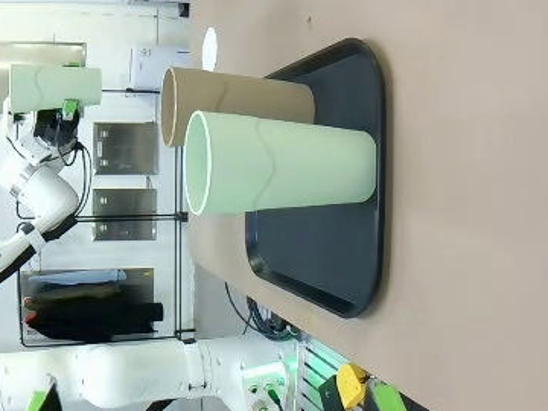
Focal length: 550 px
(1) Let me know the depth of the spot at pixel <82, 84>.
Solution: 93.2 cm.
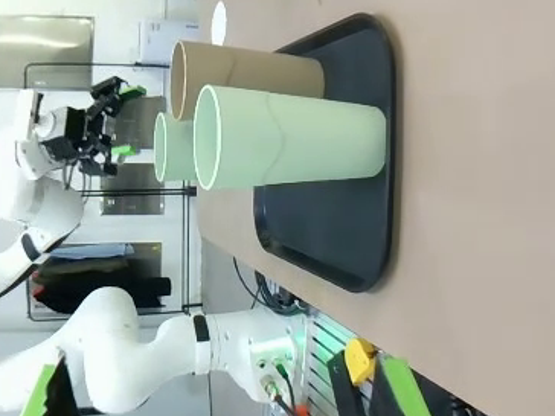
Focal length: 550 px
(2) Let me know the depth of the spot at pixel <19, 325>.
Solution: 390.5 cm.
